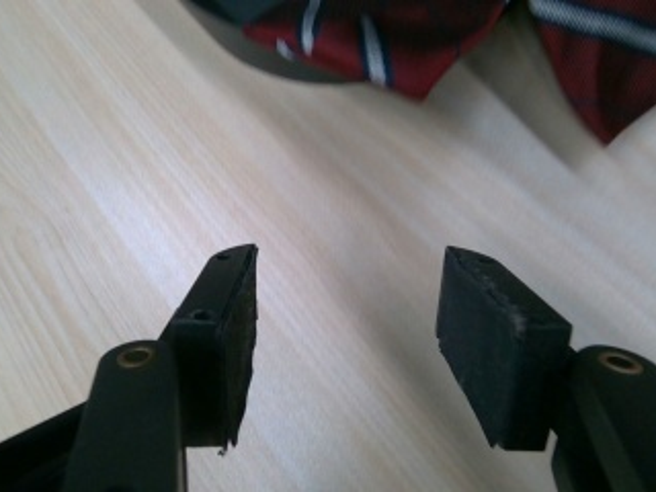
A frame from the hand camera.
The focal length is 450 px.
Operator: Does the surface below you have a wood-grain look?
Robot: Yes, the pale surface below me has a wood-grain pattern.
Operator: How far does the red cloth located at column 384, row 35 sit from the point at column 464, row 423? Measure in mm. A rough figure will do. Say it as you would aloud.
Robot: one hundred fourteen millimetres
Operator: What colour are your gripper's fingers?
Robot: My gripper's fingers are black.
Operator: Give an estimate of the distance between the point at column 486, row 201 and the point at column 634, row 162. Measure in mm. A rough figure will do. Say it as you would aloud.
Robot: forty-four millimetres
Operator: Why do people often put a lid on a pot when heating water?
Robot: A lid traps heat and steam, so the water comes to the boil faster.
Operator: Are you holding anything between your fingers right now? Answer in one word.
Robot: No
